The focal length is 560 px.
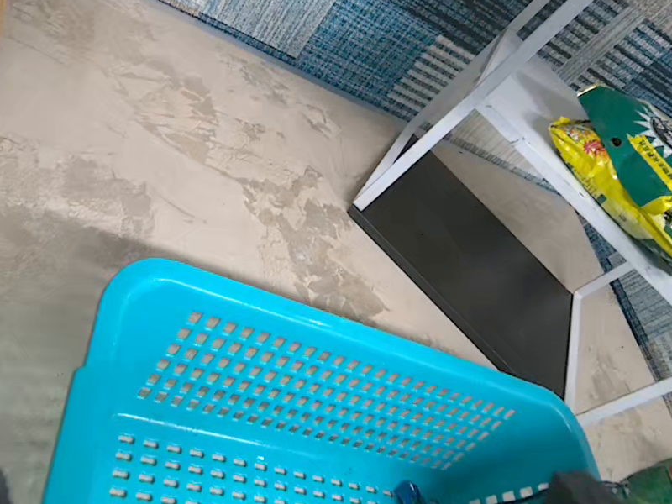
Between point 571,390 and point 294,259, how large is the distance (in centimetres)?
33.8

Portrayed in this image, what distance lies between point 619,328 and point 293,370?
0.60m

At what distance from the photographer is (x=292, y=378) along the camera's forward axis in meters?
0.36

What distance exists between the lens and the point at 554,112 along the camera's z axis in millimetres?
550

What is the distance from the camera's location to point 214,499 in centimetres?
35.4

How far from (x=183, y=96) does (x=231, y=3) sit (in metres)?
0.15

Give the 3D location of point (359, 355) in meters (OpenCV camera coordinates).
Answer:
(0.012, 0.056, 0.353)

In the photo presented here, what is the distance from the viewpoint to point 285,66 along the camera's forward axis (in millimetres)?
675

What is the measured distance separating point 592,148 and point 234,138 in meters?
0.32

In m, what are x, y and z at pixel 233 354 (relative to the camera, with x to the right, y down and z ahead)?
(-0.060, 0.053, 0.328)

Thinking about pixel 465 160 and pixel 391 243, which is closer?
pixel 391 243

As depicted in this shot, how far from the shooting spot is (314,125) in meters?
0.62

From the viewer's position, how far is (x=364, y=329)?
0.35m

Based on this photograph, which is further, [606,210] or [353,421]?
[606,210]

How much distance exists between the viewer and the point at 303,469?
406mm

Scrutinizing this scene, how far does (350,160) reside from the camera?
2.076ft

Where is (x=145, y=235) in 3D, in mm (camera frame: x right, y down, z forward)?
(-145, -13, 417)

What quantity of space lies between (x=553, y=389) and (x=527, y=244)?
20.6 centimetres

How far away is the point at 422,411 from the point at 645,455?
1.321ft

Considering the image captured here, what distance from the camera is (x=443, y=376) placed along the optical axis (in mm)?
383

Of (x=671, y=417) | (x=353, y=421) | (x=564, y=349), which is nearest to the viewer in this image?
(x=353, y=421)

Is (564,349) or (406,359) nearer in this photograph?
(406,359)

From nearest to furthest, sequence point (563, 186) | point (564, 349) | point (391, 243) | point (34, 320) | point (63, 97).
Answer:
1. point (34, 320)
2. point (63, 97)
3. point (563, 186)
4. point (391, 243)
5. point (564, 349)
